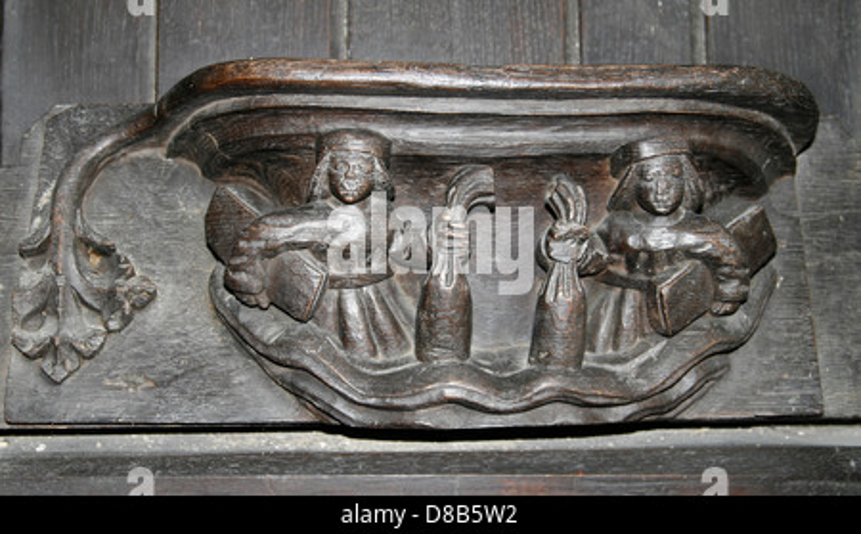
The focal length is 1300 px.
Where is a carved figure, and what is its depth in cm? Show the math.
Pixel: (320, 249)
Endpoints: (243, 178), (385, 356)
Size in the image = sqrt((385 - 243)**2 + (356 - 178)**2) = 228 px
Real size ~ 13.8 cm
Depth = focal length * real size / size in the image = 1300 * 13.8 / 228 = 78.7 cm
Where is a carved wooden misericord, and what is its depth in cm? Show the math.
Pixel: (444, 238)
Endpoints: (25, 255), (789, 226)
Size in the image = sqrt((789 - 25)**2 + (255 - 226)**2) = 765 px
Real size ~ 46.8 cm
Depth = focal length * real size / size in the image = 1300 * 46.8 / 765 = 79.5 cm
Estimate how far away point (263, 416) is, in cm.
81.2
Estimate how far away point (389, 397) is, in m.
0.78
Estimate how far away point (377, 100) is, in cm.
76.7
